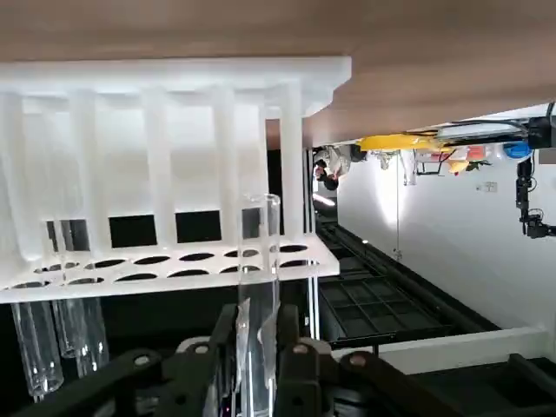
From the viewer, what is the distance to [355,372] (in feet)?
0.318

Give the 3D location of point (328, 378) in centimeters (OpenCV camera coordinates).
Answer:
(1.5, 4.9, 10.0)

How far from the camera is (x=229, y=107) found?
0.140 m

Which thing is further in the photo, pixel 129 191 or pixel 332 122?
pixel 332 122

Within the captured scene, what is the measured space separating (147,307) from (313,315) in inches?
27.65

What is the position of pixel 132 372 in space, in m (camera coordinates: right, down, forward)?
(-0.043, 0.046, 0.097)

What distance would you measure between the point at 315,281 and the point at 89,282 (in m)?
1.323

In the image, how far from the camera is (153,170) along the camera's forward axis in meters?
0.142

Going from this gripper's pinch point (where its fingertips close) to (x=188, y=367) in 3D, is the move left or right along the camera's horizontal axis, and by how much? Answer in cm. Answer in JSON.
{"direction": "left", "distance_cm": 1.8}

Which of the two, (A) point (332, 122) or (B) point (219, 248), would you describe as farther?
(A) point (332, 122)

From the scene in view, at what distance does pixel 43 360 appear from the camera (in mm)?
169

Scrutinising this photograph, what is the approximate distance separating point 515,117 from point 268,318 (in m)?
0.588

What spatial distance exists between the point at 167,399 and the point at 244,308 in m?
0.061

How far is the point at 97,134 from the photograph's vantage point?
141 mm

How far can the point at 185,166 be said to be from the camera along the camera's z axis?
0.586 feet

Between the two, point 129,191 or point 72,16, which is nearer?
point 72,16

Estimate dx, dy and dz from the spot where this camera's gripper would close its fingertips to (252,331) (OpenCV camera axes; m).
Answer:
(-0.003, -0.002, -0.017)

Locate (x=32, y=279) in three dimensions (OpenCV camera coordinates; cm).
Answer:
(-12.3, 3.3, 16.6)

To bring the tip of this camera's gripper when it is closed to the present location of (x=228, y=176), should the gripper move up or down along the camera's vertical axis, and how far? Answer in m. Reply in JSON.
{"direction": "up", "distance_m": 0.067}

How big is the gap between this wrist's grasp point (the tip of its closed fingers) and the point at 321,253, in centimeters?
5.3

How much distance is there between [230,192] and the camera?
5.89 inches

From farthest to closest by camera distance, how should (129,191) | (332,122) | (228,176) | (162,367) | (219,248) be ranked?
(332,122)
(219,248)
(129,191)
(228,176)
(162,367)

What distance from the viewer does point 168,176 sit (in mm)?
144

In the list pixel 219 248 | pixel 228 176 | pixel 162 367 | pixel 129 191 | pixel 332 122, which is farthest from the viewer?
pixel 332 122

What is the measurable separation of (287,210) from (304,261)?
42mm

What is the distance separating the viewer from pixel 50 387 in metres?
0.169

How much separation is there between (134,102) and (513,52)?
15.9 cm
